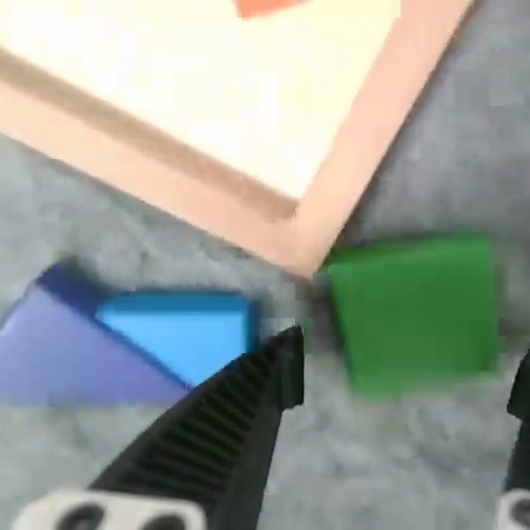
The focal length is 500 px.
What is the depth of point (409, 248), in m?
0.104
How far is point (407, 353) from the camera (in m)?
0.110
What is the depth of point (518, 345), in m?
0.126
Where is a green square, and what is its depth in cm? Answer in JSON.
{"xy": [417, 308], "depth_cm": 10.5}
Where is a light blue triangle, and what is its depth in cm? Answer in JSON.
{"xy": [181, 331], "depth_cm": 11.4}
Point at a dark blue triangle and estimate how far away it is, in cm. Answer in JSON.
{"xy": [60, 353], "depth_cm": 11.6}
